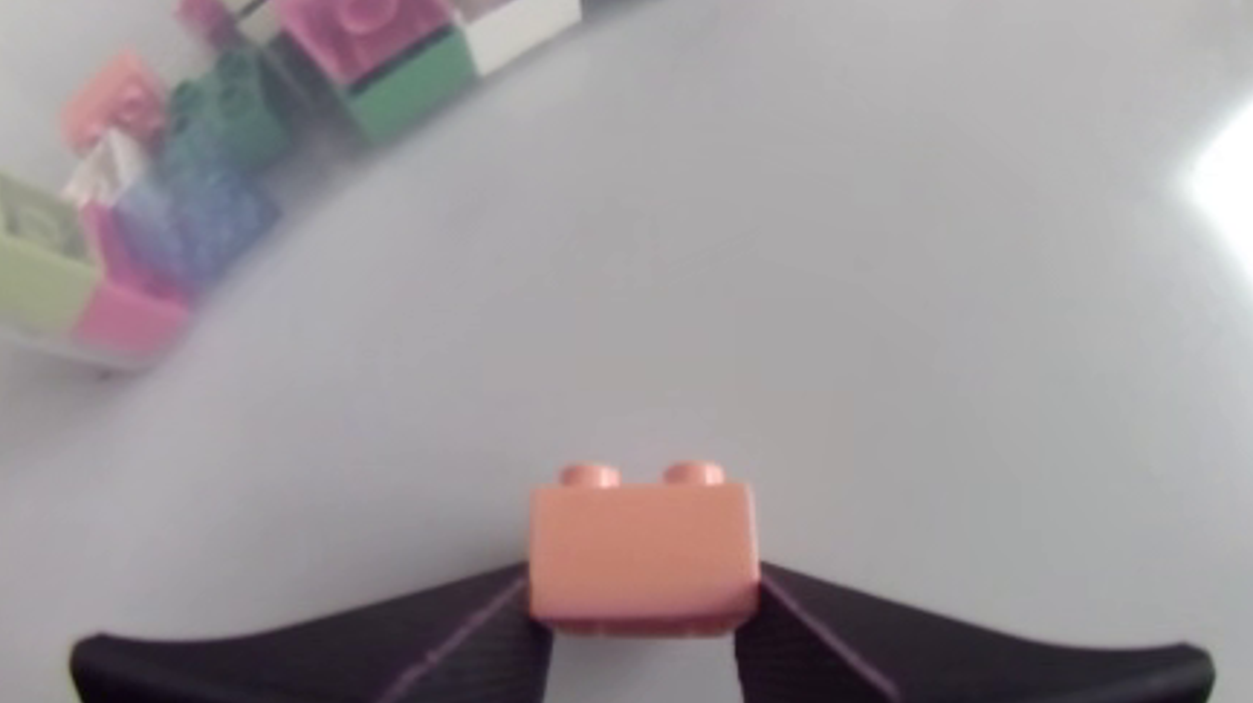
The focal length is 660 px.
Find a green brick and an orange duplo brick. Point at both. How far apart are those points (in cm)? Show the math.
Green brick: pixel (426, 76), depth ≈ 13.9 cm
Orange duplo brick: pixel (640, 548), depth ≈ 8.7 cm
Difference in the image plane ≈ 11.1 cm
Depth difference = 13.9 − 8.7 = 5.2 cm
Total distance = √(difference in the image plane² + depth difference²) = √(11.1² + 5.2²) = 12.3 cm
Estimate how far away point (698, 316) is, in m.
0.136
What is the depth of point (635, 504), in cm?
8.9
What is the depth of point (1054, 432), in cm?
12.5
